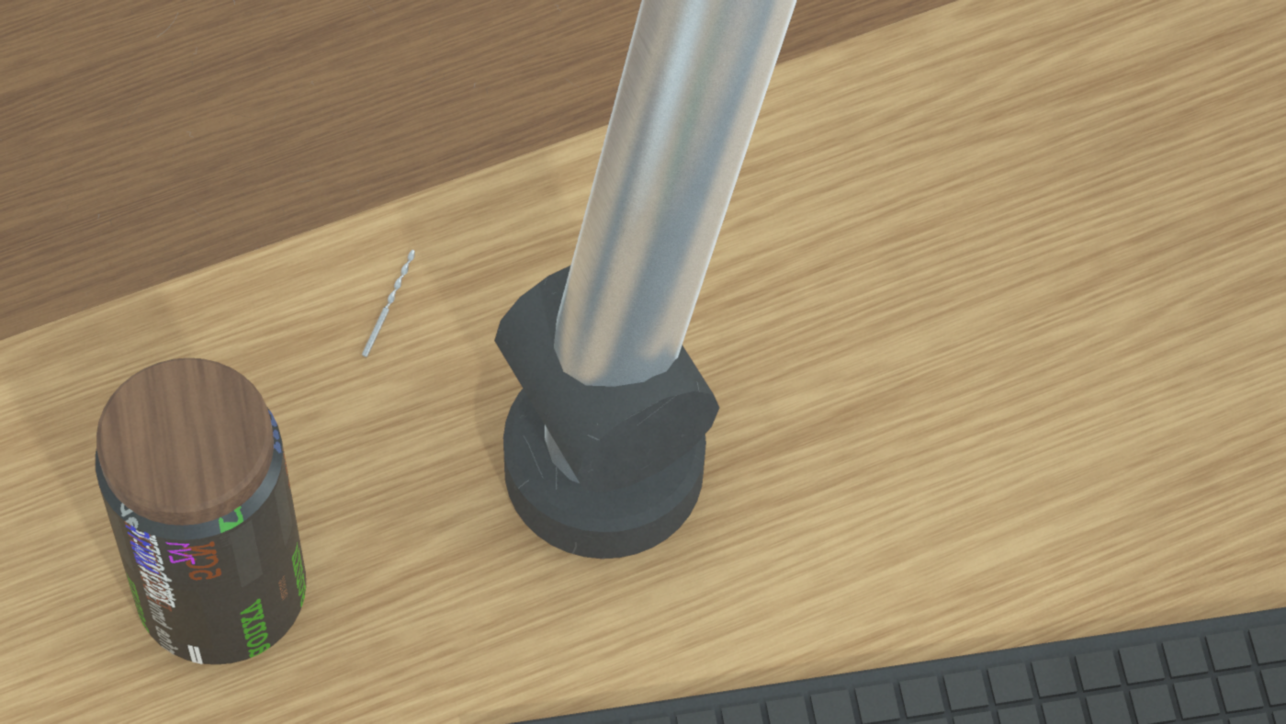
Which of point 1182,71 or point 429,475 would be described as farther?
point 1182,71

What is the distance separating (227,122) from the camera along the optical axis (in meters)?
2.510

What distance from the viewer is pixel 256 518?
1.179 meters

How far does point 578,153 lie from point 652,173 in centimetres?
31.6

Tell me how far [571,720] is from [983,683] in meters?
0.173

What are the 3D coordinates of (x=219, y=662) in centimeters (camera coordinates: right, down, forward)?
(-17.8, 12.7, 127.4)

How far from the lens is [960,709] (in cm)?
126.3

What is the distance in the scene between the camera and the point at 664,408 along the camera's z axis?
1216mm

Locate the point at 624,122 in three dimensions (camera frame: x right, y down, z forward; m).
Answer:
(-0.007, -0.087, 1.093)

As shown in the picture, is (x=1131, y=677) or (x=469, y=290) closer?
(x=1131, y=677)

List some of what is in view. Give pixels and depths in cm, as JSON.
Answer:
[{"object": "jar", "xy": [201, 510], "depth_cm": 115.4}]

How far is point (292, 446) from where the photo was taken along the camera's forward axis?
133.2 cm

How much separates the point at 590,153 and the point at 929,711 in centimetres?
31.9

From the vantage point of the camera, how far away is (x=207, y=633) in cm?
124.6

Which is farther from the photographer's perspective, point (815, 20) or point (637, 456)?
point (815, 20)

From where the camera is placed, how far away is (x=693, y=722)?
125.6cm

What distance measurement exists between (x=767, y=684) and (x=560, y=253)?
0.235 meters

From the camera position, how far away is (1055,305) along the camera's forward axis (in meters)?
1.376
